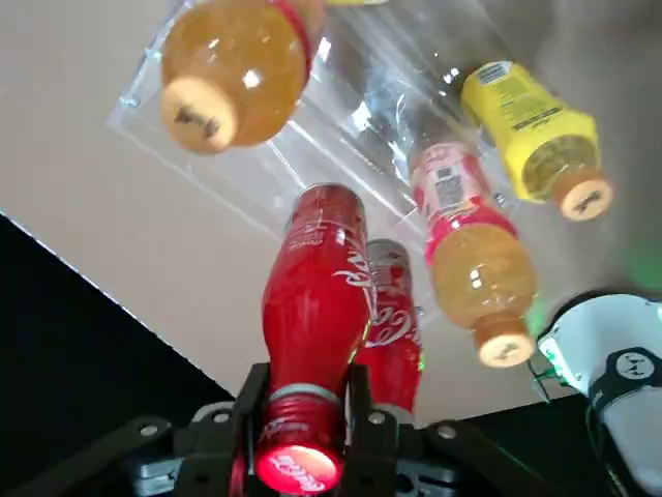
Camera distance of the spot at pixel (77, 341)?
about 64.6 centimetres
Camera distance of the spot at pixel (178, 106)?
about 14.4 centimetres
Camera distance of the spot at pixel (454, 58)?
about 39.8 centimetres
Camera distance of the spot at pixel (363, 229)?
about 22.7 centimetres
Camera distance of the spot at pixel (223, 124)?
about 14.7 centimetres
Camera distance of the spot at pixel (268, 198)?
about 51.4 centimetres
